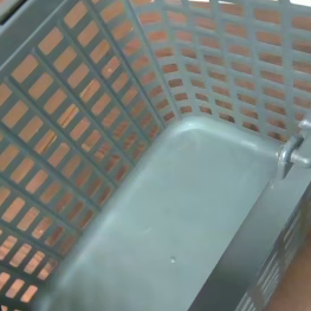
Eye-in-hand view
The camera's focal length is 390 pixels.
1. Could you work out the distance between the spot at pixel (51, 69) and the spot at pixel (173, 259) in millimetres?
243 mm
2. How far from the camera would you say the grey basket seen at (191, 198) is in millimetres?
472 mm
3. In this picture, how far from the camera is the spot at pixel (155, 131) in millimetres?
514 mm
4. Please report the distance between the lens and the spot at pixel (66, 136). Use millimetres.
414 mm
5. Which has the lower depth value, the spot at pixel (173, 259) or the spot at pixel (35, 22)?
the spot at pixel (35, 22)
